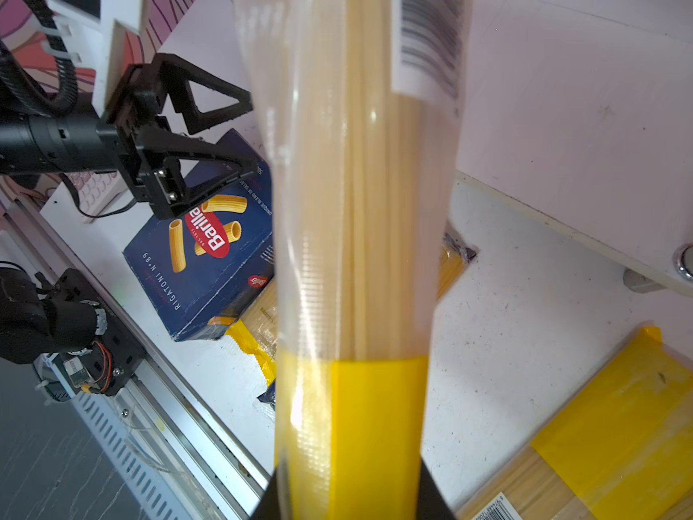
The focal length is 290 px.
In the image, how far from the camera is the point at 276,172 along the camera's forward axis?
0.199 ft

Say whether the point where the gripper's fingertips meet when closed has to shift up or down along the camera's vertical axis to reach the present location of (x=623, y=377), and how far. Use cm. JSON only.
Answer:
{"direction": "down", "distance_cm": 4.8}

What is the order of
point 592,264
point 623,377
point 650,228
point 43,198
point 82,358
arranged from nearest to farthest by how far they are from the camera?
point 650,228 < point 623,377 < point 592,264 < point 82,358 < point 43,198

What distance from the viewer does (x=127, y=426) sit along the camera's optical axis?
372 mm

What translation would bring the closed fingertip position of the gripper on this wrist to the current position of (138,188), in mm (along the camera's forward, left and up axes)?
(140, 167, 104)

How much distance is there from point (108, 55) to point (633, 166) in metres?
0.416

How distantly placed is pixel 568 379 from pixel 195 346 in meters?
0.424

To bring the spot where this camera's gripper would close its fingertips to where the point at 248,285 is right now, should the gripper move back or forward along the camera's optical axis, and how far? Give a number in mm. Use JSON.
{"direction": "forward", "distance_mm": 234}

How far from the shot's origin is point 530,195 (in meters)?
0.267

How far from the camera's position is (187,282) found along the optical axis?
1.063ft

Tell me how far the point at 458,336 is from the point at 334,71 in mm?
310

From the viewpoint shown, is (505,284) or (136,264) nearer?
(505,284)

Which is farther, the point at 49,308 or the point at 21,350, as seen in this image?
the point at 49,308

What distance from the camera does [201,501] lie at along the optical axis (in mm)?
332

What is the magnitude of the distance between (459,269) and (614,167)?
0.154 m

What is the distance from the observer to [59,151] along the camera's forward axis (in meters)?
0.223

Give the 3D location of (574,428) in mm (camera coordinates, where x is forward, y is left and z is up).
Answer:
(259, -203, -140)

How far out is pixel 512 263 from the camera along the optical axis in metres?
0.318

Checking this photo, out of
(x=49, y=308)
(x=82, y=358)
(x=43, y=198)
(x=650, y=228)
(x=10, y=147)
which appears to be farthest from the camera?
(x=43, y=198)

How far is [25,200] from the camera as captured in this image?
51.4 cm

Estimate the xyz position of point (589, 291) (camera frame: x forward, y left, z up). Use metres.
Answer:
(0.297, -0.248, -0.030)

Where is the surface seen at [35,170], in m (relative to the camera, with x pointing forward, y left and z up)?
(0.233, 0.252, 0.068)

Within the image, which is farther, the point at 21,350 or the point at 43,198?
the point at 43,198

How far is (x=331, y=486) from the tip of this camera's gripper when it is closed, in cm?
4.5

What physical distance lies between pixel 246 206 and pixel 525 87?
0.309m

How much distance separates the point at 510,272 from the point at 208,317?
0.331m

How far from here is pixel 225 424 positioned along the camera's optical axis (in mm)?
348
